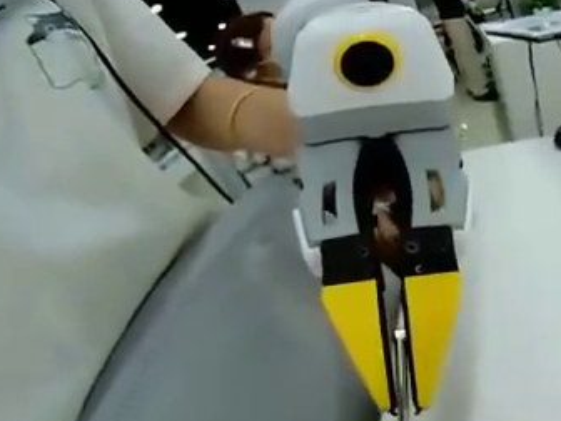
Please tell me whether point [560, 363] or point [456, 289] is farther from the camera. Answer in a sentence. Depth comparison of point [560, 363] and point [456, 289]: the farther is point [560, 363].
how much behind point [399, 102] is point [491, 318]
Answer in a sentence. Depth-wise, point [491, 318] exceeds point [399, 102] by 77 mm.
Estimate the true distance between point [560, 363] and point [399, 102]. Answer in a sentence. The actual distance between point [560, 363] and point [399, 102] is close to 195 mm.
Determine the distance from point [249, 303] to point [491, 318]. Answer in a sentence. The distance from point [249, 303] to point [491, 318] is 189 mm.
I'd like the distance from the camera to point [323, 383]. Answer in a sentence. From the viewpoint of this photo, point [323, 383] is 269 mm away.
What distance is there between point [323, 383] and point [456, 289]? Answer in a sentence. Measured in 3D, the distance from point [323, 383] to point [456, 289] is 202 mm.
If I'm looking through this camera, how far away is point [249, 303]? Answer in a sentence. Measured from the camera, point [249, 303] is 263 mm away.
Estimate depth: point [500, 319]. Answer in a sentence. Point [500, 319] sits 221 mm from the camera.
